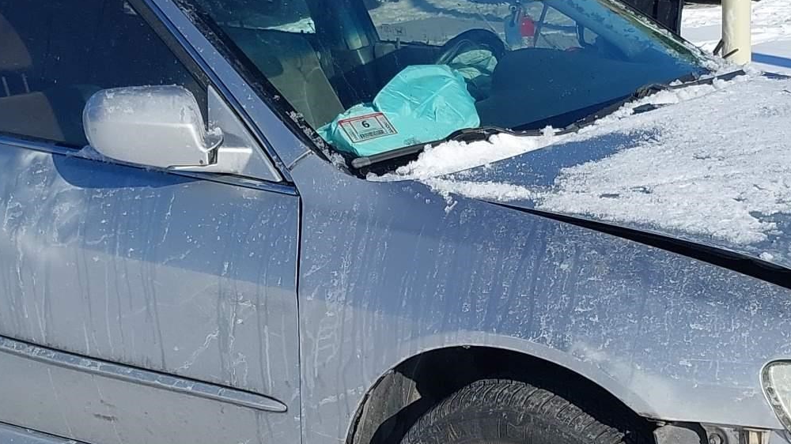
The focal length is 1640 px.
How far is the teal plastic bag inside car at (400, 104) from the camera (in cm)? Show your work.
Edge pixels: (322, 135), (467, 81)
Actual size ≈ 35.6 cm
Apparent size = √((467 − 322)² + (135 − 81)²) = 155 px
Distance from the camera = focal length × actual size / apparent size = 1640 × 35.6 / 155 = 376.7 cm
